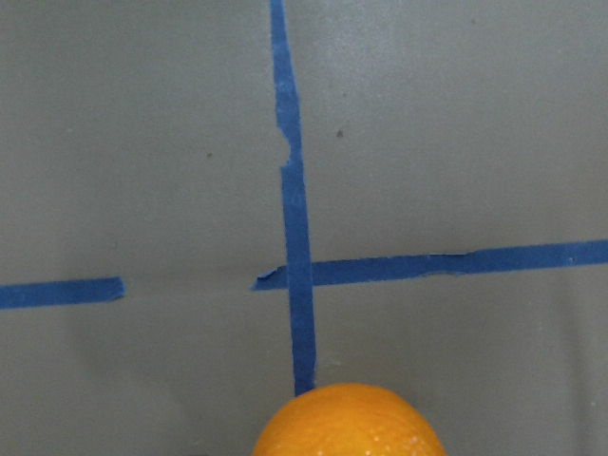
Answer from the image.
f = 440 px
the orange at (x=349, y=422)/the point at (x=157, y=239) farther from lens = the point at (x=157, y=239)
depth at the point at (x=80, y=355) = 7.0 inches
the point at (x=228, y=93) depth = 7.2 inches
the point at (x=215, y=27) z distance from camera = 7.2 inches
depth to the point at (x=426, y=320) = 7.0 inches
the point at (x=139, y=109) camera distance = 7.1 inches
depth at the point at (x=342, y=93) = 7.2 inches
